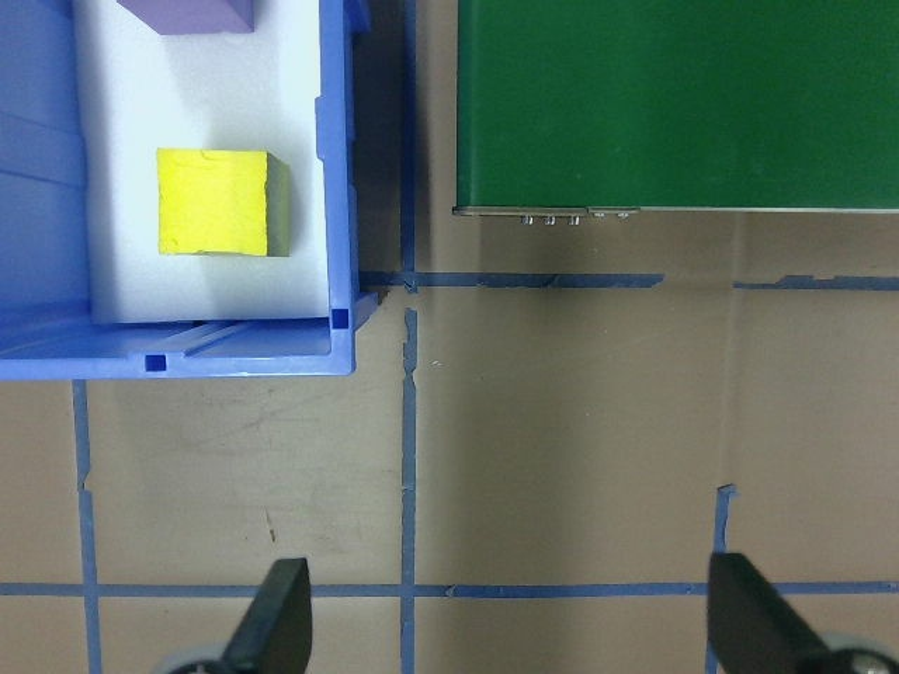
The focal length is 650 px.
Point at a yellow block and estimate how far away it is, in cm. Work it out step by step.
Position in the image: (219, 201)
Edge pixels: (161, 201), (287, 203)
Apparent size = √((287 − 161)² + (203 − 201)²) = 126 px
Physical size ≈ 7.4 cm
Distance = focal length × physical size ÷ apparent size = 650 × 7.4 ÷ 126 = 38.2 cm
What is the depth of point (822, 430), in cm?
49.1
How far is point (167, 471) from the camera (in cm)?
49.0
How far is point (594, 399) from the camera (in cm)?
48.6
